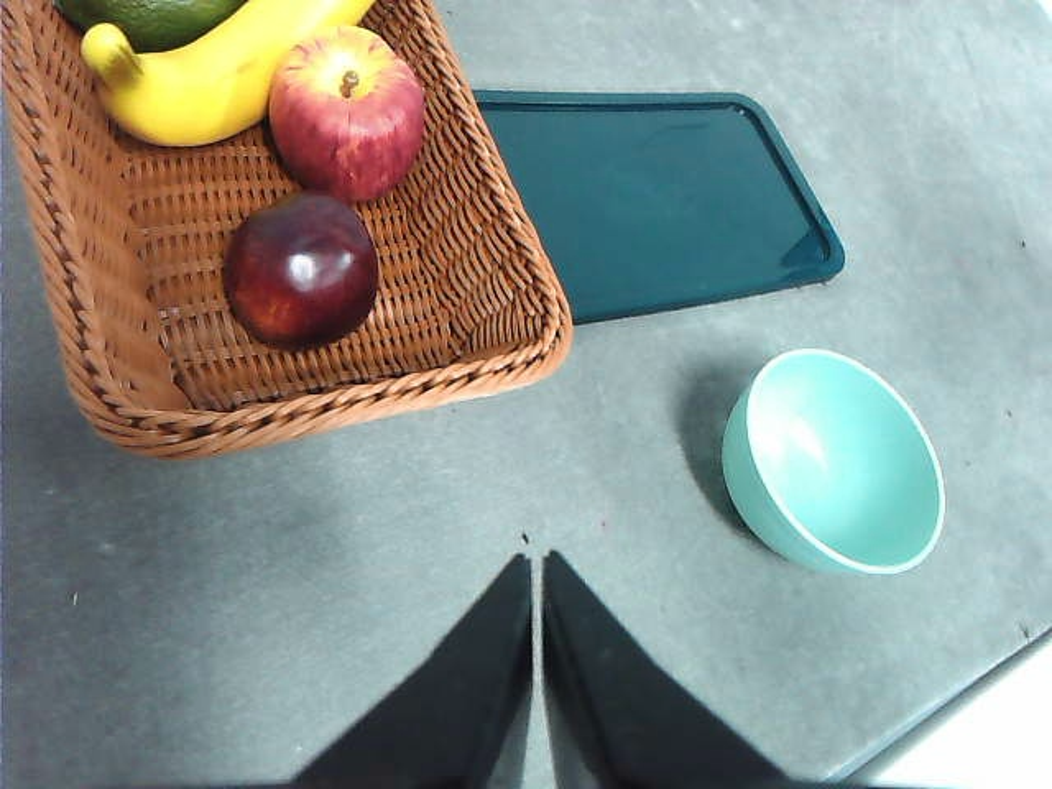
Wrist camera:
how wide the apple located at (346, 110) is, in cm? 7 cm
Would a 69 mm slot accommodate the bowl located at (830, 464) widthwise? no
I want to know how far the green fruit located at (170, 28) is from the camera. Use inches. 14 in
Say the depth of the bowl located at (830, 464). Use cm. 44 cm
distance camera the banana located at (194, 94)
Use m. 0.32 m
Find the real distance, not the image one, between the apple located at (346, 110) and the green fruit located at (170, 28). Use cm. 10 cm
